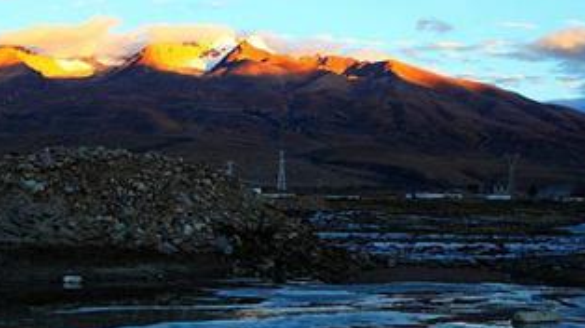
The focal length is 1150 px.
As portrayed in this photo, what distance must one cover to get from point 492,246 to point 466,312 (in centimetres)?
3672

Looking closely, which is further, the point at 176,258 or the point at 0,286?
the point at 176,258

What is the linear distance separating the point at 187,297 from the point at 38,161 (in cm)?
1615

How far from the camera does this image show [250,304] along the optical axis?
99.6ft

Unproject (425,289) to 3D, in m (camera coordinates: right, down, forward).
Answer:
(4.25, 4.03, 37.04)

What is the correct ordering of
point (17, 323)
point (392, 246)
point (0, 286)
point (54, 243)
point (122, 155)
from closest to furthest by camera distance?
1. point (17, 323)
2. point (0, 286)
3. point (54, 243)
4. point (122, 155)
5. point (392, 246)

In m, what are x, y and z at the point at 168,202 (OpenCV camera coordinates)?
(-4.82, 1.49, 44.62)

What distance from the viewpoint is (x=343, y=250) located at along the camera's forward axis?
45978mm

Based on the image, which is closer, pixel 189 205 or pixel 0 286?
pixel 0 286

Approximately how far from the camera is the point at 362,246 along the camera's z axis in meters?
60.7

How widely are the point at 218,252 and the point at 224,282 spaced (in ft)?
15.4

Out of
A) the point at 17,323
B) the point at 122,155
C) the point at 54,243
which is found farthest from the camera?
the point at 122,155

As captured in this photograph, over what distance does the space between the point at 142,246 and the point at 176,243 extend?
56.6 inches

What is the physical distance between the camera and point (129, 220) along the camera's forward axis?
1669 inches

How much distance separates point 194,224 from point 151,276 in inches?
264

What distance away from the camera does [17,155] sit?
47339mm

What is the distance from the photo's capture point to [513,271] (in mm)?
47503

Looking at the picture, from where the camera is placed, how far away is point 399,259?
1952 inches

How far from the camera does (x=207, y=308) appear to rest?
29042 mm

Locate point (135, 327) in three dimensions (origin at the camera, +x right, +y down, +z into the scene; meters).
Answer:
(-3.37, 3.50, 24.47)

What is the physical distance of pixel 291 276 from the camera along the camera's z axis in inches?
1563

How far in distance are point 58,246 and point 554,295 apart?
1633 cm
